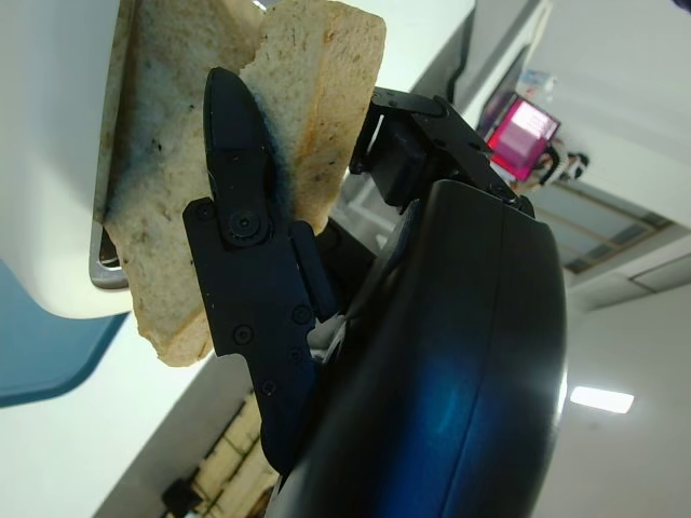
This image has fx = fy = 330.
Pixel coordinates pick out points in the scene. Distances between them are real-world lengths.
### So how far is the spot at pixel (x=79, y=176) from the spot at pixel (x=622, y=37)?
approx. 282.5 cm

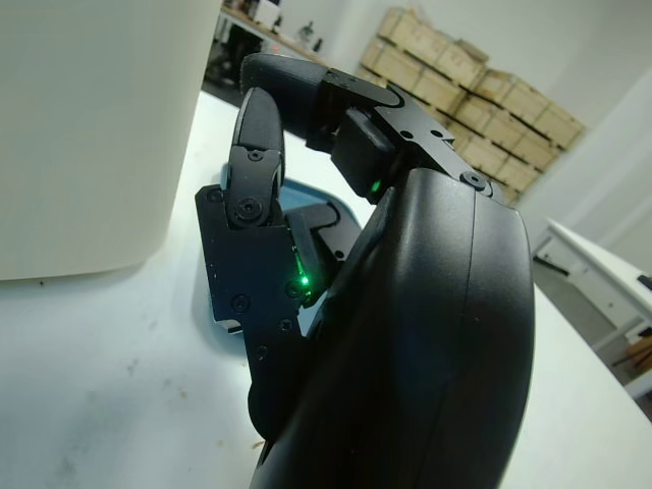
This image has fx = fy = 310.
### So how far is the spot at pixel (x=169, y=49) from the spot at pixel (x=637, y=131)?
approx. 386.3 cm

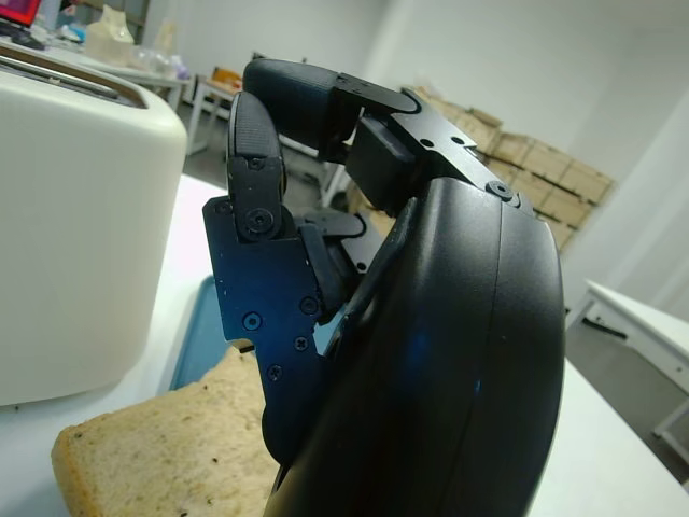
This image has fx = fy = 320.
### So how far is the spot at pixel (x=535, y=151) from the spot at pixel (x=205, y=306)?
approx. 295.7 cm

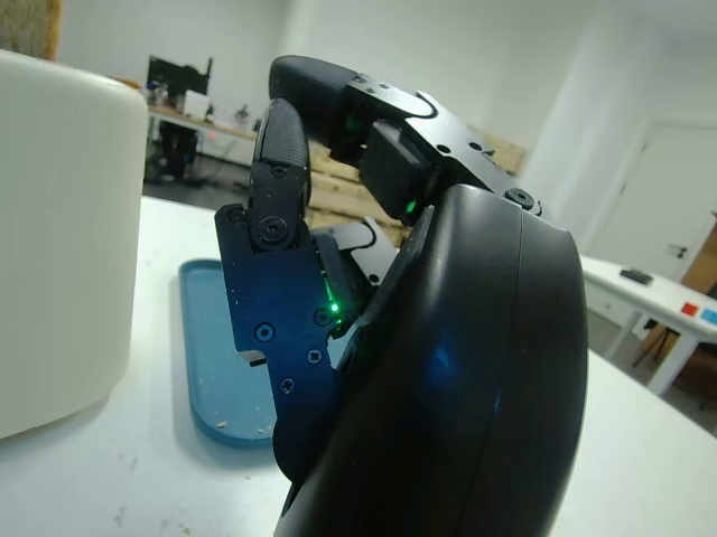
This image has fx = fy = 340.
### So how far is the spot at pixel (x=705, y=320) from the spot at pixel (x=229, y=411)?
approx. 146.1 cm

